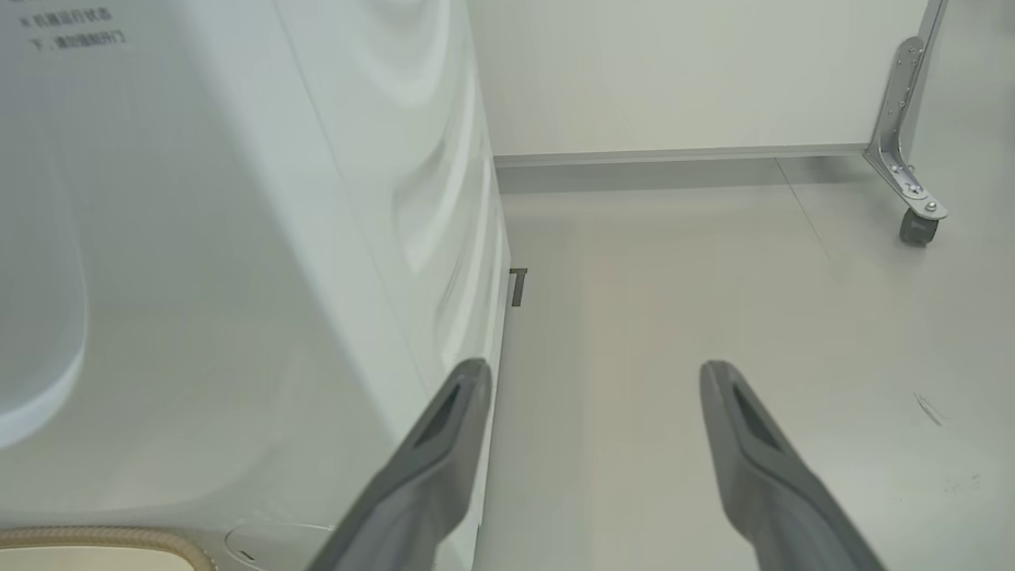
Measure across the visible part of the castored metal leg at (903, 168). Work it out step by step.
Actual size ≈ 24.4 cm
Edge pixels: (890, 70), (914, 243)
Size in pixels = √((914 − 890)² + (243 − 70)²) = 175 px
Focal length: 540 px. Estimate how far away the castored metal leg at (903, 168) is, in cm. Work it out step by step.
Depth = focal length × actual size / size in pixels = 540 × 24.4 / 175 = 75.3 cm
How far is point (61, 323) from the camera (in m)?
0.23
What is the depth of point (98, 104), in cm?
15.8
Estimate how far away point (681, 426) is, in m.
0.54
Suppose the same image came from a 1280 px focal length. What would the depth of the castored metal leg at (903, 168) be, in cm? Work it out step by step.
Depth = focal length × actual size / size in pixels = 1280 × 24.4 / 175 = 178.5 cm
